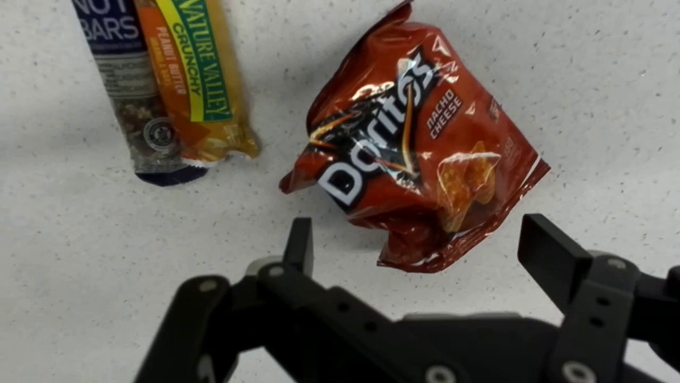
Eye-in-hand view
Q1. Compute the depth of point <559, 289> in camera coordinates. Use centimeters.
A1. 13.2 centimeters

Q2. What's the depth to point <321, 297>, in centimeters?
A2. 9.5 centimeters

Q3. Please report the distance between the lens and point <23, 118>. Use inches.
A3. 9.7 inches

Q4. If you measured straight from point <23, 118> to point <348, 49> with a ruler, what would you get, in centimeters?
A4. 21.0 centimeters

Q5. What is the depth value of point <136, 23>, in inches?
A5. 7.8 inches

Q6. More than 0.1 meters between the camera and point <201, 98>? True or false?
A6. true

